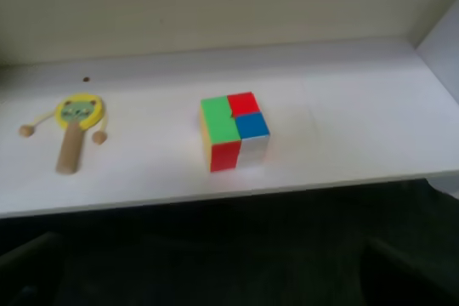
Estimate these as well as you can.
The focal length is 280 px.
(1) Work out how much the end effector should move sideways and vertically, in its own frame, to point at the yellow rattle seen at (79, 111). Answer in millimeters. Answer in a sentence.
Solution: It's 131 millimeters to the left and 27 millimeters down in the gripper's frame.
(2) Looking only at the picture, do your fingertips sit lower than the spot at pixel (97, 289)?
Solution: No.
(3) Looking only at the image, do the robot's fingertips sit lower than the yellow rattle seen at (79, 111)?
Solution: Yes.
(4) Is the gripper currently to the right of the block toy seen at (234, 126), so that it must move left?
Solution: No
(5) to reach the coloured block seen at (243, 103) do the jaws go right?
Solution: Yes
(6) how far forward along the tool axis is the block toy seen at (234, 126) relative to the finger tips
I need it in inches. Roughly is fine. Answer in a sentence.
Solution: Depth-wise, along the approach, the block toy seen at (234, 126) lies in front of the fingers by 6 inches.
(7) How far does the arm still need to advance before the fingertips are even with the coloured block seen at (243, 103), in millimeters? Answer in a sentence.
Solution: Ignoring sideways offset, the coloured block seen at (243, 103) is ahead of the fingertips along the tool axis by 173 millimeters.
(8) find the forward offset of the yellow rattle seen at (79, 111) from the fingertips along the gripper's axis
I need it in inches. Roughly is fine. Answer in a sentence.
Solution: The forward offset of the yellow rattle seen at (79, 111) from the gripper's fingertips along the gripper's axis is 8 inches.
